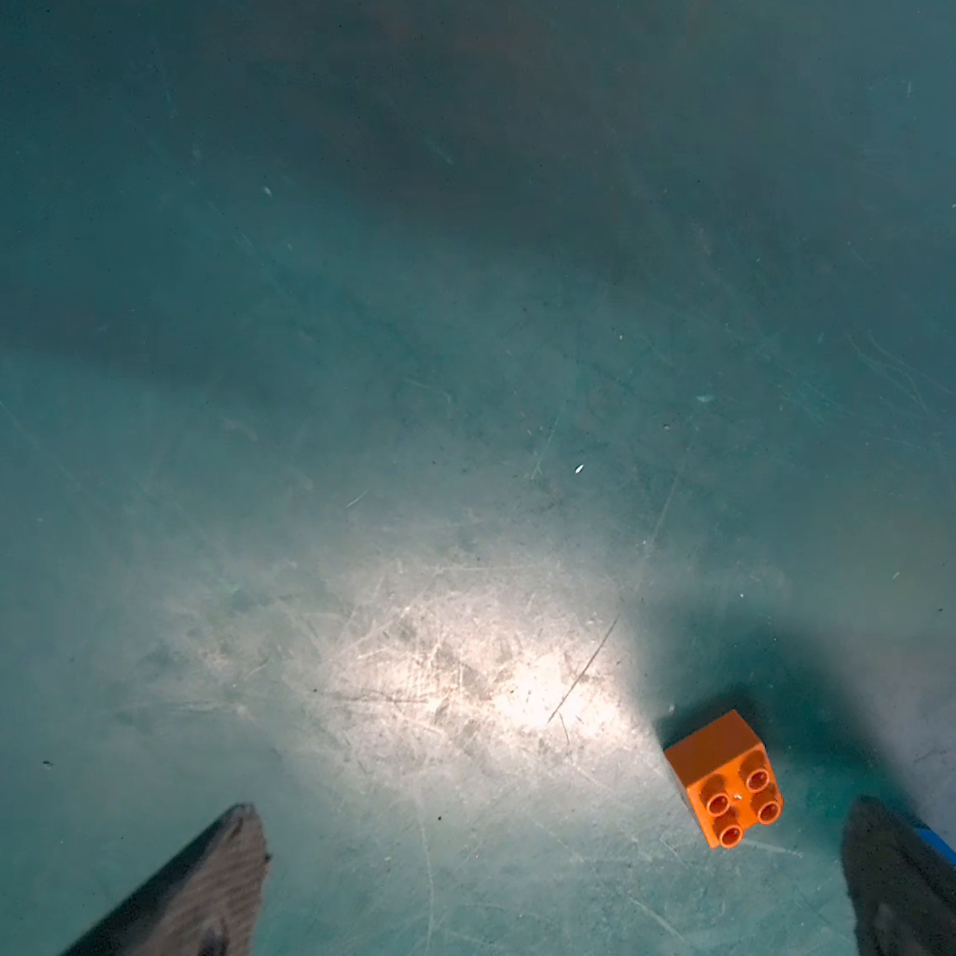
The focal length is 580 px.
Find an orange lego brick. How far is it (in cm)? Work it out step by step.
Position in the image: (720, 764)
Endpoints: (703, 728), (751, 826)
Span in the image = sqrt((751 - 703)^2 + (826 - 728)^2) = 109 px
True span: about 3.9 cm
Distance = focal length * true span / span in the image = 580 * 3.9 / 109 = 20.8 cm
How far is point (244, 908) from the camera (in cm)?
8.6
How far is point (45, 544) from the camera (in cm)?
15.0
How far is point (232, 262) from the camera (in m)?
0.143
